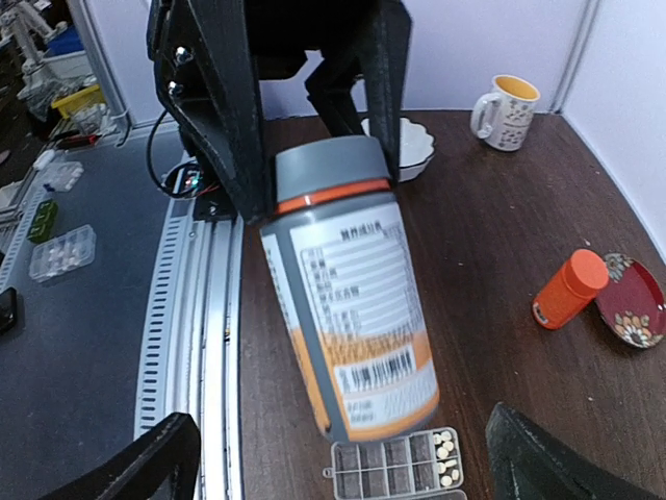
Prompt: If you ran a tape measure from the lens to each object, which of the barcode or the orange bottle seen at (581, 278) would give the larger reading?
Response: the orange bottle

Prompt: To list the orange bottle seen at (581, 278) ahead of the barcode when naming things across the image from one edge to the other, which edge, left or right, do you begin at?
Response: right

Prompt: Suppose a toy car drives from the orange bottle seen at (581, 278) straight to the photo's right side. Does it have to cross the middle of the photo?
Response: no

Prompt: Is it correct to say that the barcode sits nearer to the camera than the orange bottle seen at (581, 278)?
Response: yes

